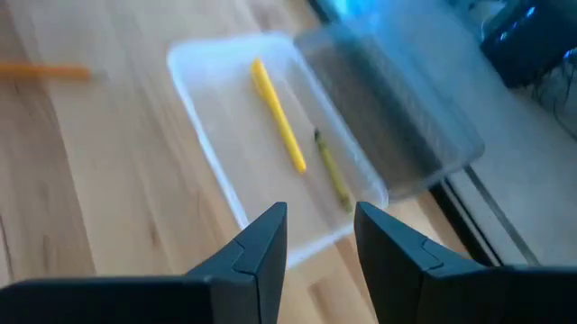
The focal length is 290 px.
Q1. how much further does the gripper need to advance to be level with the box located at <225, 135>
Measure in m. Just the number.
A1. 0.173

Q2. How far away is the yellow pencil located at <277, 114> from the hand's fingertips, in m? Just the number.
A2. 0.205

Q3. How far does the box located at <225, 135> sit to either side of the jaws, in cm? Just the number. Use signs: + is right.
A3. -7.5

